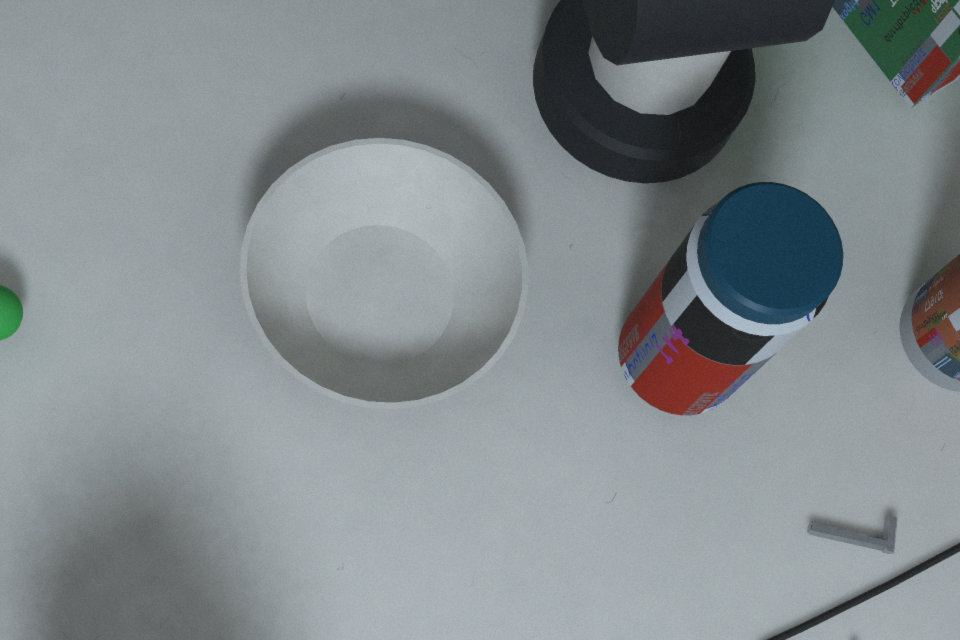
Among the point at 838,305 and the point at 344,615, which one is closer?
the point at 344,615

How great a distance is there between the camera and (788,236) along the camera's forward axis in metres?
0.608

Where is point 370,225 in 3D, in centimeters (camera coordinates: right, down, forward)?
(-5.3, -4.6, 73.9)

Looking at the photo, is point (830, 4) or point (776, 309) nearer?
point (776, 309)

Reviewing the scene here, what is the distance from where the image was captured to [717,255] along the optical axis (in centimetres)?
60.0

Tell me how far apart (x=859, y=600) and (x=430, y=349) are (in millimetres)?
233

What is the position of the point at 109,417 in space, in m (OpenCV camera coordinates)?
(-0.169, 0.044, 0.695)

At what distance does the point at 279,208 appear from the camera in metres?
0.710

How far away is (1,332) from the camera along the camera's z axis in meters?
0.682

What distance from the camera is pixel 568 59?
749 mm

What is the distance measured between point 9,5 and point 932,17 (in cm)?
45.7

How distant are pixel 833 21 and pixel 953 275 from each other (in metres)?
0.180

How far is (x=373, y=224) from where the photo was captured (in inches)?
29.10

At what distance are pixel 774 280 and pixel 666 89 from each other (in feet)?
0.510

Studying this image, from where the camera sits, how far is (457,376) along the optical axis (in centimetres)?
69.7

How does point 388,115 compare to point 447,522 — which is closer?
point 447,522

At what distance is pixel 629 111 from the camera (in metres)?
0.744
